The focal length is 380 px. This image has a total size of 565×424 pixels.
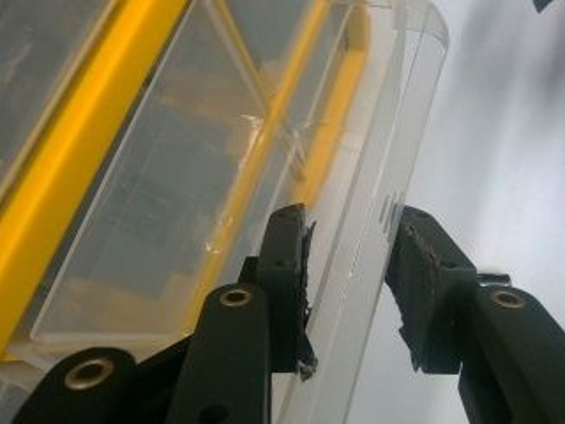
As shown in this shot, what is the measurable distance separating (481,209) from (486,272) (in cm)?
4.7

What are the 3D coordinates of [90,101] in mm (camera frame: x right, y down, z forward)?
(-47, -27, 99)

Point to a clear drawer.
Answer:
(382, 177)

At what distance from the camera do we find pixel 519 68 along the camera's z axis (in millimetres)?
297

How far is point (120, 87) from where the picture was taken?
105mm

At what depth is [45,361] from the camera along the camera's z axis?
0.273ft

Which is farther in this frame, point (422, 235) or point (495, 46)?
point (495, 46)

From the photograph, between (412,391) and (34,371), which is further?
(412,391)

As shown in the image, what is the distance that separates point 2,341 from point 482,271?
266 mm

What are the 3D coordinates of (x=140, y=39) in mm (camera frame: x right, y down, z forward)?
(-38, -46, 106)

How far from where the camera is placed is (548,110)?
28.2 cm

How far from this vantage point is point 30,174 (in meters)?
0.09

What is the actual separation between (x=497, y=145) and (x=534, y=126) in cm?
3.3

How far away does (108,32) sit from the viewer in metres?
0.10

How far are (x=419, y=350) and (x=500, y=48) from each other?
1.048 feet

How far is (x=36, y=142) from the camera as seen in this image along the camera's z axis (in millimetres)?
96

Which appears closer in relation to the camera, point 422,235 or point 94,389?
point 94,389

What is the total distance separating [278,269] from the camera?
0.255 ft
